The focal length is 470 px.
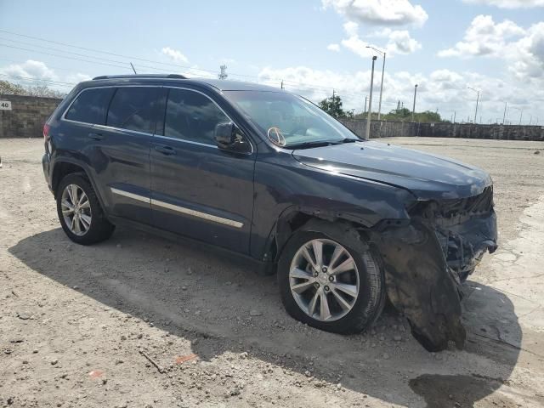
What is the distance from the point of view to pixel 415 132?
63031 millimetres

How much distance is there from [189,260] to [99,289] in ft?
3.44

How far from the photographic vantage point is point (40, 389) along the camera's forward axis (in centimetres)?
283

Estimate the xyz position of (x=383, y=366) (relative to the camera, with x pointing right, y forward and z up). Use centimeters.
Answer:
(76, 321, -111)

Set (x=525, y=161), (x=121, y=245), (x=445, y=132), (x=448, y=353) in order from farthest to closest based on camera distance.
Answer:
(x=445, y=132), (x=525, y=161), (x=121, y=245), (x=448, y=353)

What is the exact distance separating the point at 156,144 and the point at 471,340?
127 inches

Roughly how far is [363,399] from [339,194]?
136 cm

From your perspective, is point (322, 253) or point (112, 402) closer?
point (112, 402)

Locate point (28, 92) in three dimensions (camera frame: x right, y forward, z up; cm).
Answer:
(-1524, 2938, 700)

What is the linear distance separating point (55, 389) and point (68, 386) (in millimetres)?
71

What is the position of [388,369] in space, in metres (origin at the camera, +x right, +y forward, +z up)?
(0.79, 3.18, -1.12)

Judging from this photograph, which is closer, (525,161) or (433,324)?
(433,324)

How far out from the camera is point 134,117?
486cm

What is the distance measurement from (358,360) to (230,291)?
1482 millimetres

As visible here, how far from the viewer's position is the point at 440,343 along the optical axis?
10.7 ft

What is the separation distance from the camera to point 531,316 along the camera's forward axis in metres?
4.04

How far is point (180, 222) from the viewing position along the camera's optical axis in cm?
439

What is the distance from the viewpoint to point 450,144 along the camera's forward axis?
35438 millimetres

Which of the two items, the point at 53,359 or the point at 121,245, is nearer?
the point at 53,359

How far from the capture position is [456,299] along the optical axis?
3.17m

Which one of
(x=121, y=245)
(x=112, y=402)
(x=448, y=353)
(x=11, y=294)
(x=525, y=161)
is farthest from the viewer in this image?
(x=525, y=161)

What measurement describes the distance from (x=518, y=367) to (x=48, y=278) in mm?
4092

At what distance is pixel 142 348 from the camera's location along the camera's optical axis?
3.32 meters
